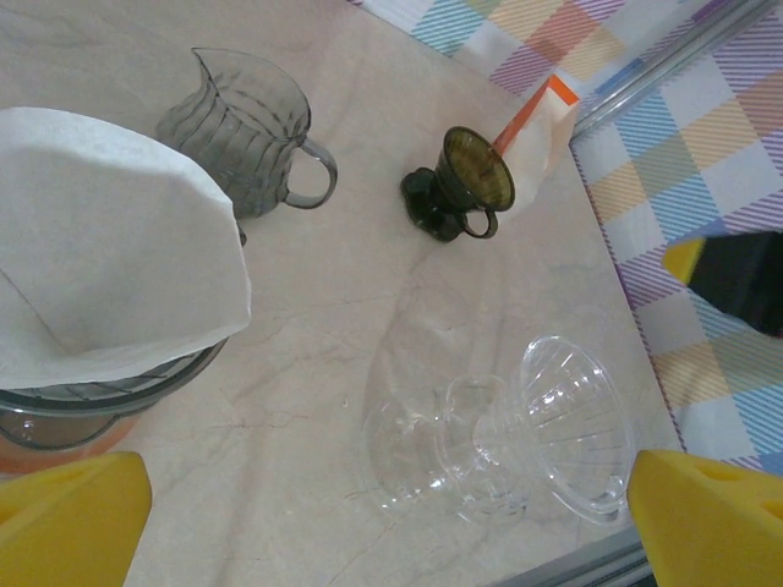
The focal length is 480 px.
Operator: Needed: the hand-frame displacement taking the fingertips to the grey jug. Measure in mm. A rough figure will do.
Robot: 94 to the left / 32 up / 272 forward
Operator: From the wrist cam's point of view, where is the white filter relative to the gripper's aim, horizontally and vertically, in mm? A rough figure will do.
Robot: 110 to the left / 8 up
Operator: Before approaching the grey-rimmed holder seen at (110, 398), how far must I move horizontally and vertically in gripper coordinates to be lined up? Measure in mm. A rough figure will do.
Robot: 86 to the left / 22 down
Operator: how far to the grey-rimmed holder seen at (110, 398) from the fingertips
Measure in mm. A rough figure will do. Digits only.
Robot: 103
